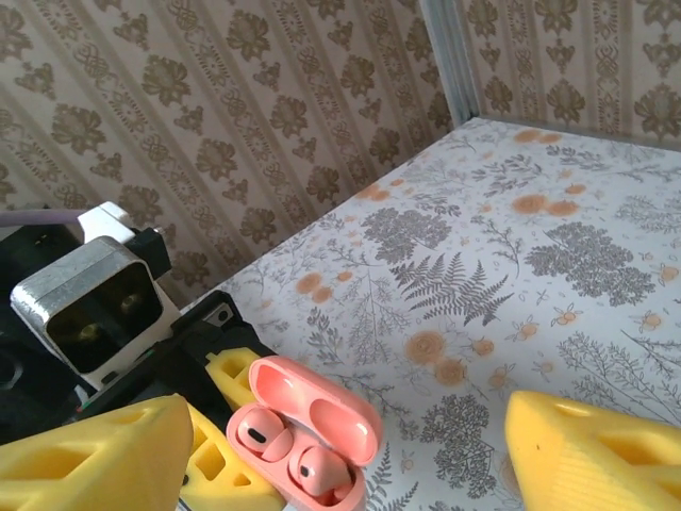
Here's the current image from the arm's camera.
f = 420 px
**does the point at (113, 430) sit closer to the lens than the point at (503, 442) does**
yes

**the point at (454, 492) further than 10 centimetres from cam**
yes

**the camera and the point at (386, 216) less than 40 centimetres apart?**
no

**When you look at this photo, can you tell me which of the two, the point at (5, 277) or the point at (145, 492), is positioned farther away from the camera that took it?**
the point at (5, 277)

